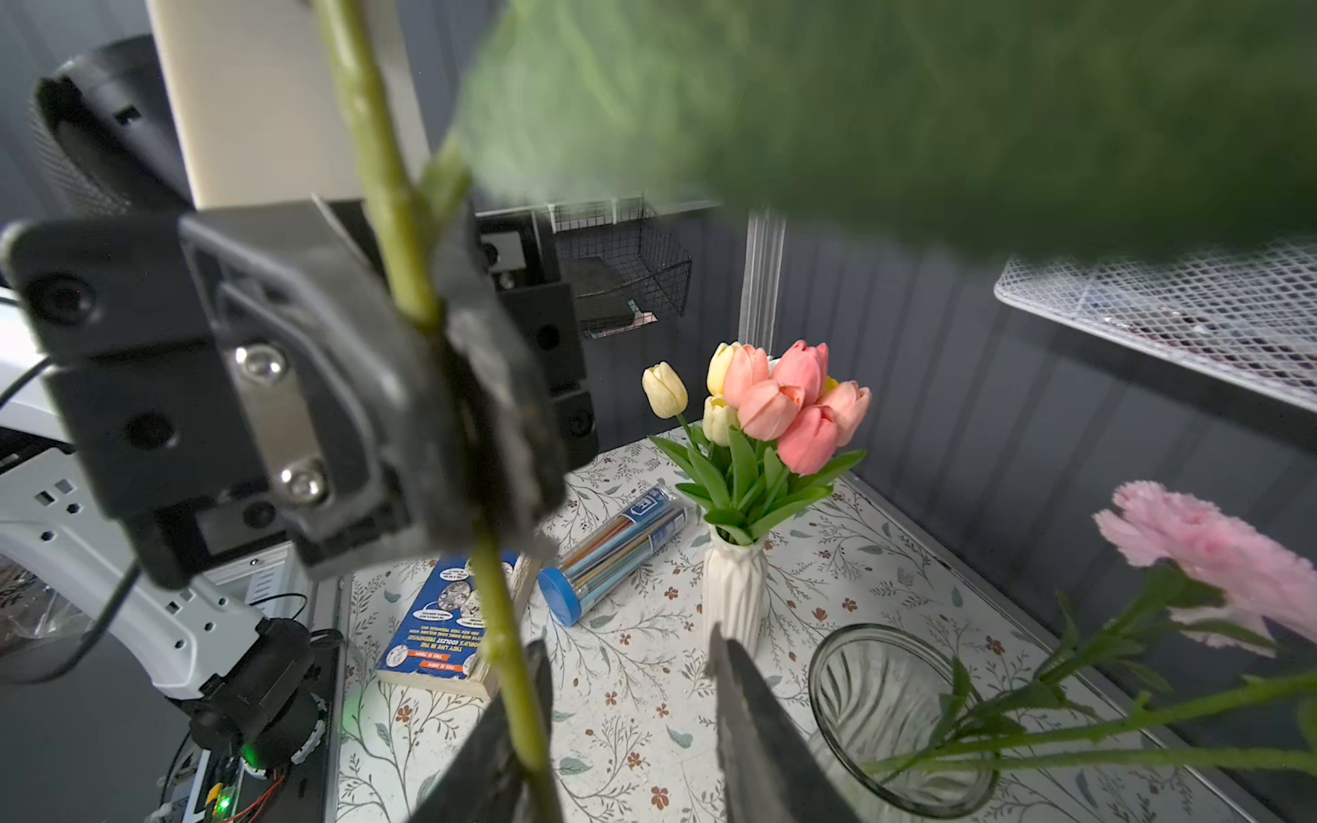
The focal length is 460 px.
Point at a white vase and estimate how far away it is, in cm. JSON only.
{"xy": [734, 564], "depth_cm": 41.3}
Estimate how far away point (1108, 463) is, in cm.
43.5
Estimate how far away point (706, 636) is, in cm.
49.0
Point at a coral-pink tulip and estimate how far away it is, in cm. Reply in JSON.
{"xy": [770, 404], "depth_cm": 29.4}
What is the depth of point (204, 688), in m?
0.36
